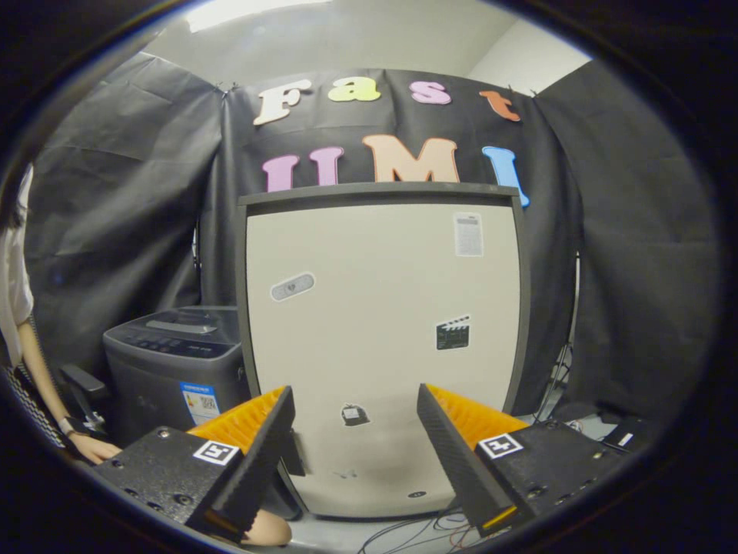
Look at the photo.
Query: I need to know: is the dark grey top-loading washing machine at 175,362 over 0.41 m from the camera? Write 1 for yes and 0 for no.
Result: 0
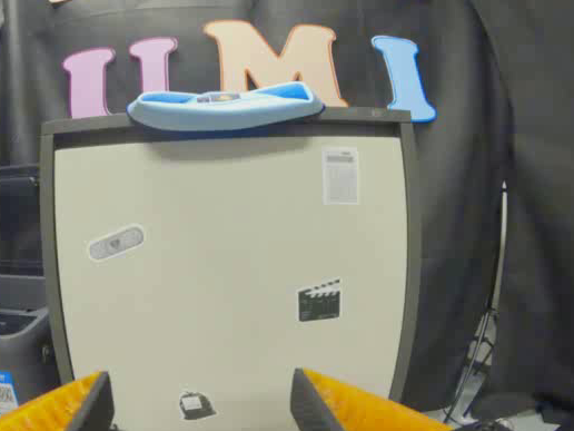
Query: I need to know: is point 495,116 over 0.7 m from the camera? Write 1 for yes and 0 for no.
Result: 1
